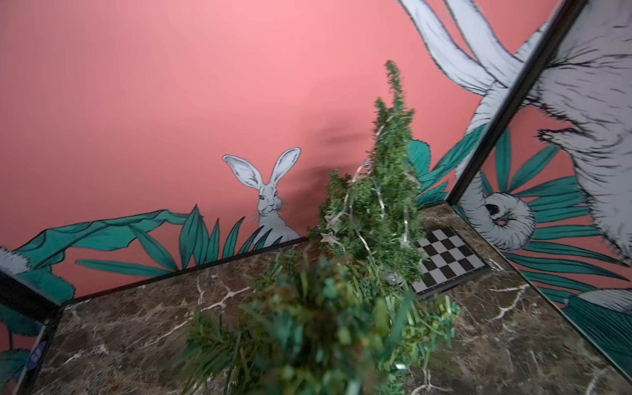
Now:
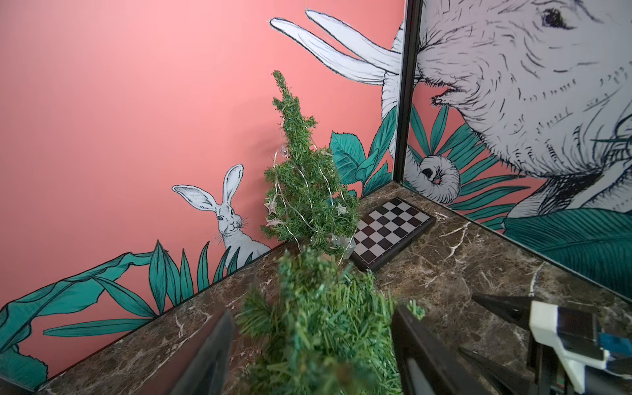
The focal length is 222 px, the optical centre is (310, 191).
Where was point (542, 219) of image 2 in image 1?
[625, 319]
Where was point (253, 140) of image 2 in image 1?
[321, 125]
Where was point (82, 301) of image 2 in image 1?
[114, 243]
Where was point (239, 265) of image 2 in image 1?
[266, 244]
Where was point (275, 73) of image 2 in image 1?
[388, 64]
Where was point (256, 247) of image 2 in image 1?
[287, 232]
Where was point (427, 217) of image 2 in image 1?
[481, 264]
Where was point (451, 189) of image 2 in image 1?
[515, 238]
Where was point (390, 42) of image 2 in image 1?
[518, 45]
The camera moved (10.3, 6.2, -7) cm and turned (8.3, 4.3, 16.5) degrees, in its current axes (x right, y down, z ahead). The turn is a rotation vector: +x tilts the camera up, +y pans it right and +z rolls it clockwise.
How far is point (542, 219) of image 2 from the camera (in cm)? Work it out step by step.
Same point in image 1: (625, 319)
Lens distortion: small, but non-square pixels can throw off triangulation
Depth ≈ 57.2 cm
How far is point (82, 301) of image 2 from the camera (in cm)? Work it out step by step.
Same point in image 1: (114, 243)
Lens distortion: small, but non-square pixels can throw off triangulation
Depth ≈ 48.5 cm
